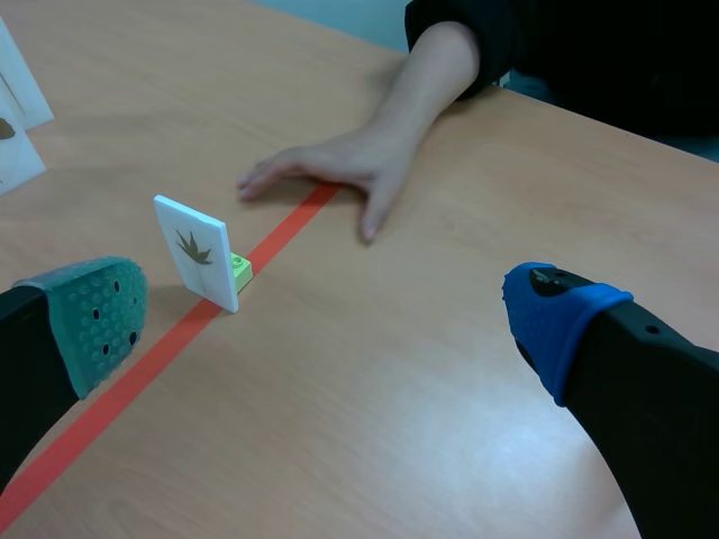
Out of the spot at pixel [620, 145] and the card at [198, 252], which one is the farther away?
A) the card at [198, 252] B) the spot at pixel [620, 145]
B
What depth does the camera see the spot at pixel [518, 425] at?
A) 31.2cm B) 9.3cm C) 17.0cm
A
How far back from the lens is the spot at pixel [123, 45]?
A) 29.9cm B) 59.4cm
B
